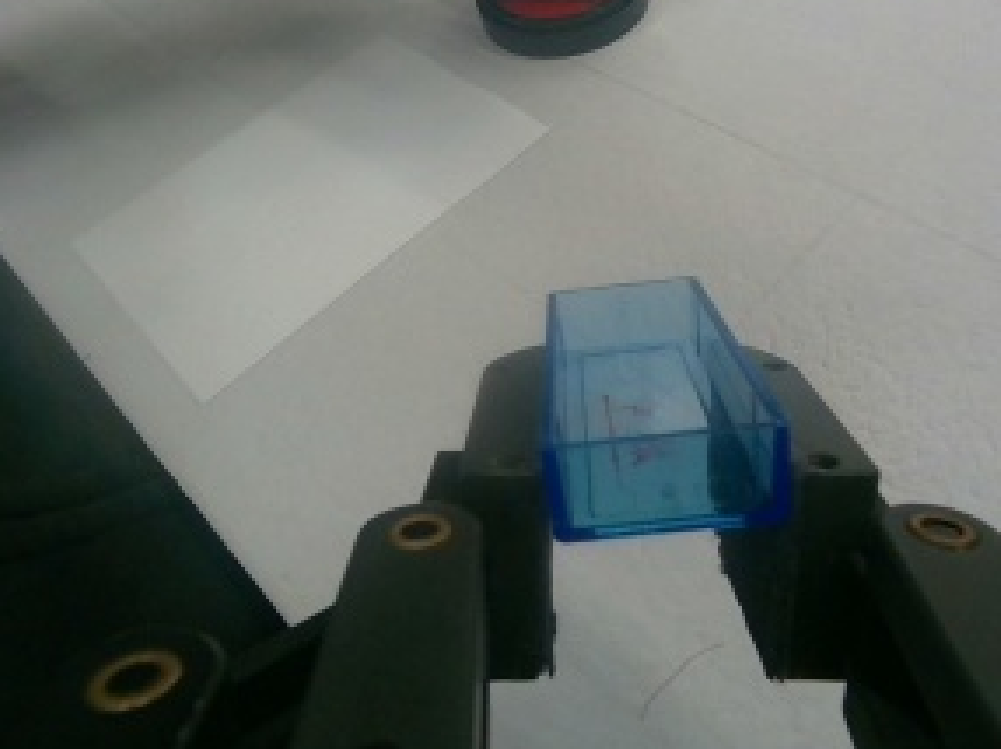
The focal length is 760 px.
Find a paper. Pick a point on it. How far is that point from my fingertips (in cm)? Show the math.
Where the fingertips would meet: at (625, 410), depth ≈ 11.2 cm
Paper: at (260, 232), depth ≈ 26.4 cm
Ahead = object depth - fingertip depth = 26.4 - 11.2 = 15.2 cm
Right of the fingertips ≈ -11.5 cm
Down from the fingertips ≈ -5.3 cm
Distance = sqrt(ahead^2 + right^2 + down^2) = sqrt(15.2^2 + (-11.5)^2 + (-5.3)^2) = 19.8 cm
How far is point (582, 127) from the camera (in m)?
0.268
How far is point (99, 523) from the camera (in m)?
0.210
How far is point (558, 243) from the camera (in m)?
0.241
